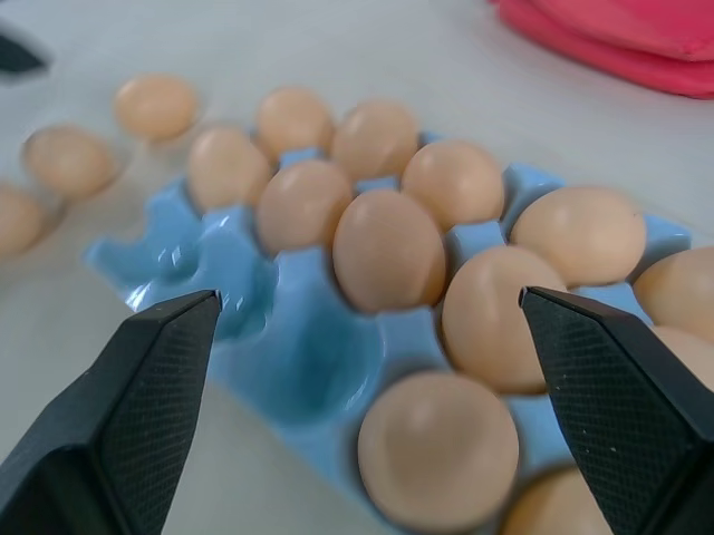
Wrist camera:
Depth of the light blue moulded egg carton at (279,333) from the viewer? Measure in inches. The depth is 5.7 inches.
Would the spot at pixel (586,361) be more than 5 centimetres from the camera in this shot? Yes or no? Yes
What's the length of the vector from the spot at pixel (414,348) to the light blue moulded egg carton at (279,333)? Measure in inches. roughly 1.8 inches
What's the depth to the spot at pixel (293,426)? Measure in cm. Somewhere near 12.2 centimetres.
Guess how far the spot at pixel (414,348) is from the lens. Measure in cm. Approximately 12.9 centimetres.
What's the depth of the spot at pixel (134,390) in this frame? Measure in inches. The camera is 2.4 inches from the spot at pixel (134,390).
